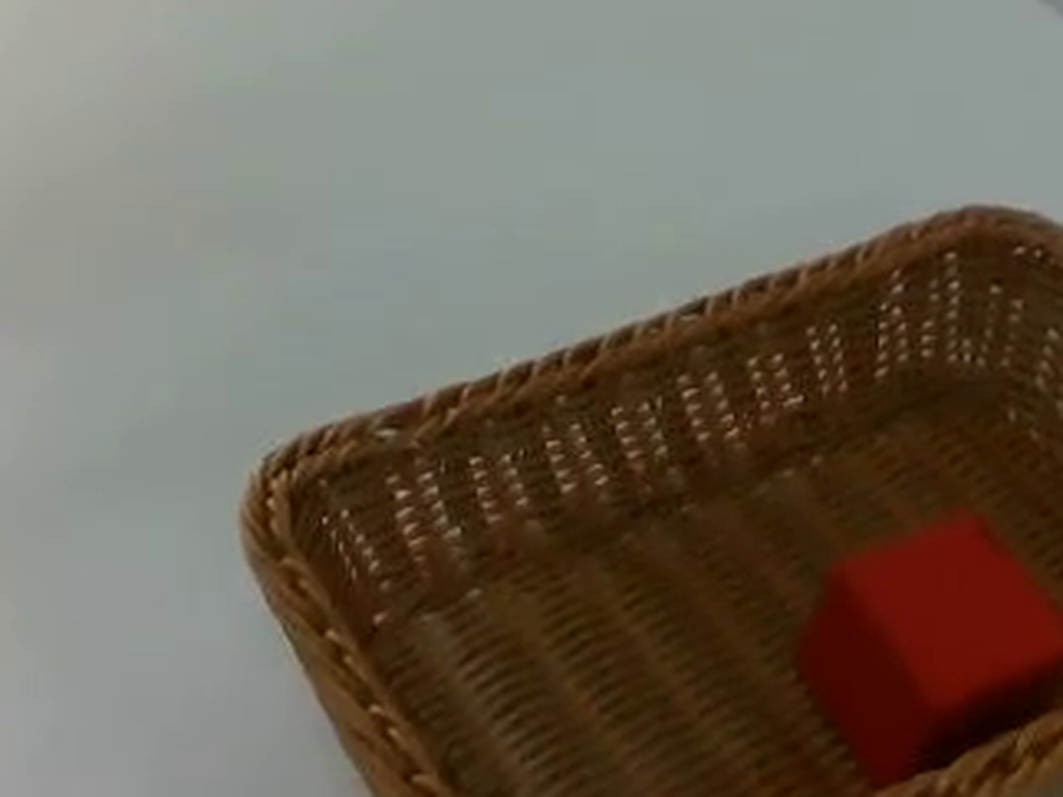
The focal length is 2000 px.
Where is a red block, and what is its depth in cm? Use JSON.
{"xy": [933, 643], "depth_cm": 52.6}
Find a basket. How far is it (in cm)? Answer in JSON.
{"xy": [538, 577], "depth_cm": 60.6}
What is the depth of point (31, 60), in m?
0.810
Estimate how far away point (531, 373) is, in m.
0.593
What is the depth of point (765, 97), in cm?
81.3
